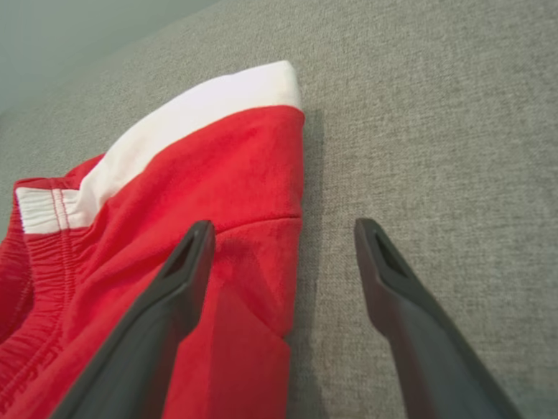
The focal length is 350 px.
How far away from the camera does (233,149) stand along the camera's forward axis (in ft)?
0.475

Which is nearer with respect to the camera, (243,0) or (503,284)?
(503,284)

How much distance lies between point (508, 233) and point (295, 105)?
90 mm

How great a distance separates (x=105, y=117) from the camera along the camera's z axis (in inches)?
9.87

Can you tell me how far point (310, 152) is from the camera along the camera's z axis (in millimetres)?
151

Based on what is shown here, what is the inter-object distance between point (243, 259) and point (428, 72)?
10.4 centimetres

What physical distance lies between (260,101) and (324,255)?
70 mm

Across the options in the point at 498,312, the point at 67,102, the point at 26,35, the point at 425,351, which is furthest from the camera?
the point at 26,35

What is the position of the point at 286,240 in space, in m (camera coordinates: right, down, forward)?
(0.003, 0.011, 0.128)

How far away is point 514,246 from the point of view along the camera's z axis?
4.08 inches

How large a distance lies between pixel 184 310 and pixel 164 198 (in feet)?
0.278

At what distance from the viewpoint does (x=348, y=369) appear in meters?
0.112

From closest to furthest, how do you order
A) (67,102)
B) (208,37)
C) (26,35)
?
(208,37) < (67,102) < (26,35)

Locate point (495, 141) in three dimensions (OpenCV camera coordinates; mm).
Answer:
(72, -23, 118)

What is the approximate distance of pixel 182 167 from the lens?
0.152 metres

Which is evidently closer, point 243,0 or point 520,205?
point 520,205

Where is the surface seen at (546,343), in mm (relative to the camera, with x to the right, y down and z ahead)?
(69, 35, 92)

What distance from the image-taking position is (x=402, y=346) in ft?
0.238

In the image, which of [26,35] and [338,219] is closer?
[338,219]

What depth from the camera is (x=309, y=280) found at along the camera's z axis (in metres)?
0.129

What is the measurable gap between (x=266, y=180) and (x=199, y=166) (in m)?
0.034

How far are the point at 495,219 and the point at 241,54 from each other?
6.40 inches

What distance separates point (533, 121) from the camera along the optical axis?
0.115 metres
